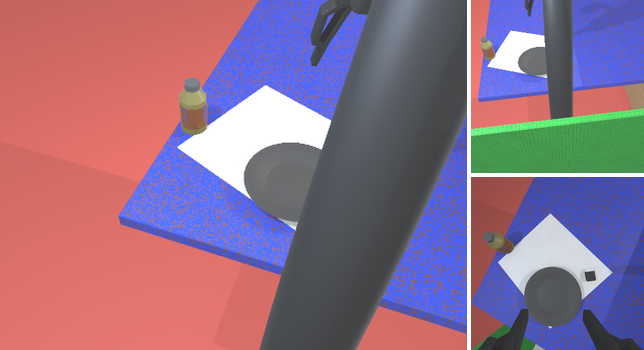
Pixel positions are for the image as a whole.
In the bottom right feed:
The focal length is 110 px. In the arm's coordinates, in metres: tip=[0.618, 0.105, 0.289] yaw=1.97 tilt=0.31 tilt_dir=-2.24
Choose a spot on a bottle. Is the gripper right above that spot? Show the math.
Bottle: pixel (498, 242)
Where the gripper would land: (561, 290)
Offset right in the picture ≈ -0.193 m
Offset up in the picture ≈ 0.152 m
Picture right, in the arm's axes = (cos(yaw), sin(yaw)) = (cos(1.97), sin(1.97)) = (-0.389, 0.921)
Picture up, in the arm's axes = (-sin(yaw), cos(yaw)) = (-0.921, -0.389)
Move = offset right × picture right + offset up × picture up = -0.193 × (-0.389, 0.921) + 0.152 × (-0.921, -0.389) = (-0.065, -0.237) m
New position = tip + move = (0.618, 0.105) + (-0.065, -0.237) = (0.553, -0.132) m
Length of the move = √((-0.065)² + (-0.237)²) = 0.246 m
Lined up (within 0.02 m)? 0.246 ≥ 0.02, so no
